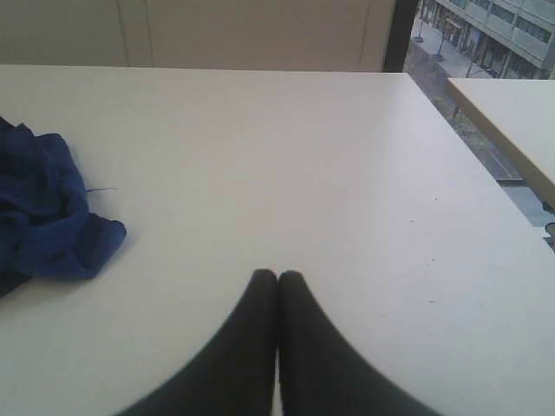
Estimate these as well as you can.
The towel at (43, 217) and the point at (256, 301): distance?
Approx. 33.1 cm

Which of the two, the towel at (43, 217) or the point at (256, 301), is further from the camera?
The towel at (43, 217)

Check whether the distance from the camera to the point at (388, 176) exceeds 100 cm.
Nope

please estimate depth for the point at (231, 174)
Approx. 45.4 cm

Estimate the distance between the camera and the point at (383, 96).
Approx. 65.0 cm

Which is more close to camera, the point at (347, 189) or the point at (118, 398)?
The point at (118, 398)

How far away from the viewer does the point at (535, 381) sit?
Approx. 27.0 cm

